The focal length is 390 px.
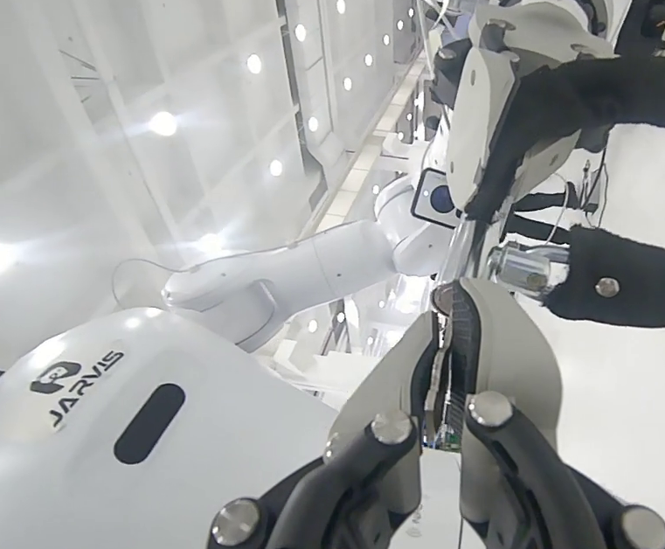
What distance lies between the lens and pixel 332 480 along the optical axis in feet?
0.242

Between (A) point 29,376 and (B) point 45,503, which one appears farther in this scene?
(A) point 29,376

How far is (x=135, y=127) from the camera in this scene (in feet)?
11.733

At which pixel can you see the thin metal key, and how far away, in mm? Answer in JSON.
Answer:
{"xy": [441, 367], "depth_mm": 103}

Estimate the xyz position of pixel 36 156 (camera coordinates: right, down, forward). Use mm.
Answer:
(-1613, -660, 2947)

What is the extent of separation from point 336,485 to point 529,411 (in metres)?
0.045

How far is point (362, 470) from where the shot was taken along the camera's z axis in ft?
0.247

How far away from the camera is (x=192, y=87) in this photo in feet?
13.075

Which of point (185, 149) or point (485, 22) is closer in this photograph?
point (485, 22)

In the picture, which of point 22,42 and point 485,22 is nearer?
point 485,22

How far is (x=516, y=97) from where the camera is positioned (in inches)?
5.09

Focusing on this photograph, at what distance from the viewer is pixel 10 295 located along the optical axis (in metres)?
2.925

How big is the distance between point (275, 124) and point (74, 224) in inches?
98.77

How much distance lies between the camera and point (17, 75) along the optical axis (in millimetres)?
2817

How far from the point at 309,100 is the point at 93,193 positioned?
2.986 meters

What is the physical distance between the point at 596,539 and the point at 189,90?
4375mm

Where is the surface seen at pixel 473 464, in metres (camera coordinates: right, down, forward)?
(0.030, 0.042, 0.078)

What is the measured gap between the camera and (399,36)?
5988 millimetres
